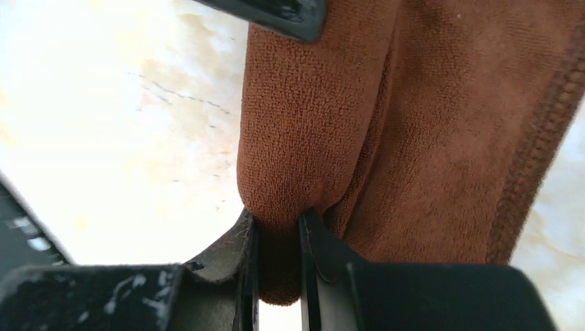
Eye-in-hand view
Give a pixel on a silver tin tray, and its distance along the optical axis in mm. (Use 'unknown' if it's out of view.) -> unknown
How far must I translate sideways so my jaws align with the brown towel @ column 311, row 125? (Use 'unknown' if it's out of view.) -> Right by 11 millimetres.
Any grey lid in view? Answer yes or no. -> No.
